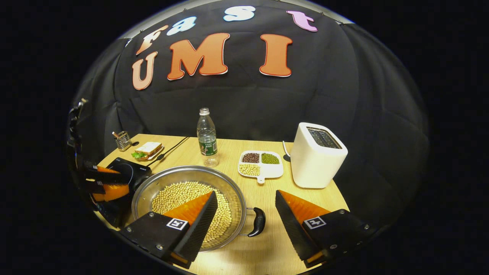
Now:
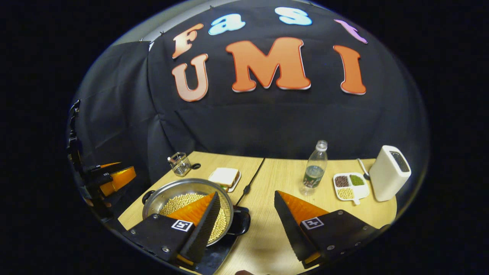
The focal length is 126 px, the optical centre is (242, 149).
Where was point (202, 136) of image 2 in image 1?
[146, 119]
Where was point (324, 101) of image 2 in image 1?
[241, 82]
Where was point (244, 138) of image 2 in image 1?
[173, 119]
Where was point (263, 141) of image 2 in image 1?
[187, 121]
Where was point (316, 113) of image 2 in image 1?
[233, 93]
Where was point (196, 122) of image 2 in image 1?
[140, 107]
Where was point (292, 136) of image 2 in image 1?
[212, 116]
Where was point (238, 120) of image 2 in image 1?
[168, 103]
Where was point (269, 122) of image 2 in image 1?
[192, 103]
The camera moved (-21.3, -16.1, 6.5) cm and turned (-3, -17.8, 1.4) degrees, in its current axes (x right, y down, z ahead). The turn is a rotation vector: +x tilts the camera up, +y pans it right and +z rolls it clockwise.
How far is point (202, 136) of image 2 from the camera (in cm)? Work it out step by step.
In image 1: (146, 119)
Lens distortion: too large to triangulate
Estimated depth ≈ 75.0 cm
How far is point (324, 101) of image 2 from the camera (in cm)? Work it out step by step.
In image 1: (241, 82)
Lens distortion: too large to triangulate
Estimated depth ≈ 42.8 cm
